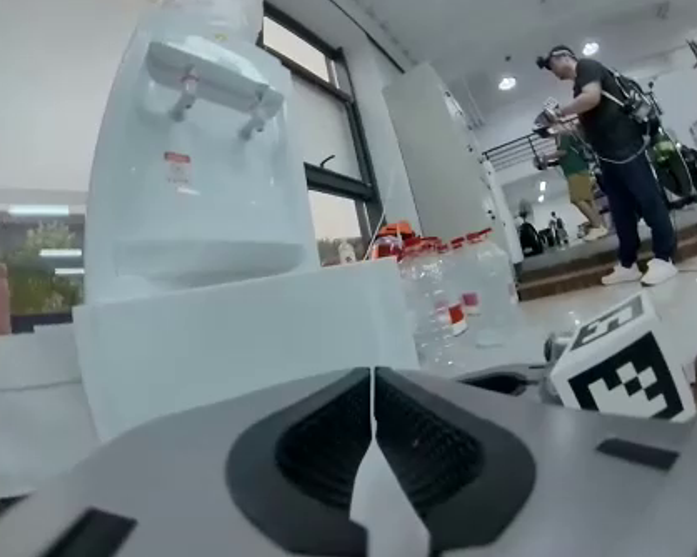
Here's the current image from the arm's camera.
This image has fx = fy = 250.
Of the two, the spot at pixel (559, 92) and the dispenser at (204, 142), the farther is the spot at pixel (559, 92).
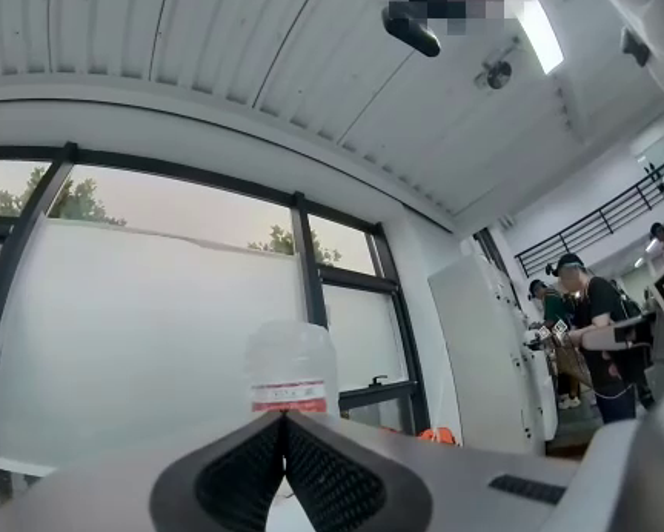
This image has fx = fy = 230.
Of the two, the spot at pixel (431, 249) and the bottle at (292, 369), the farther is the spot at pixel (431, 249).
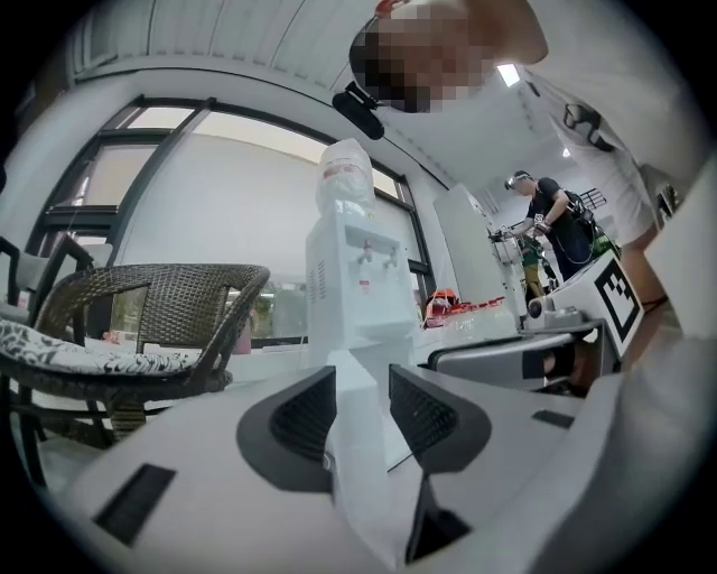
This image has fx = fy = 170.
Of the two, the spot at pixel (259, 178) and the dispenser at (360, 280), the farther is the spot at pixel (259, 178).
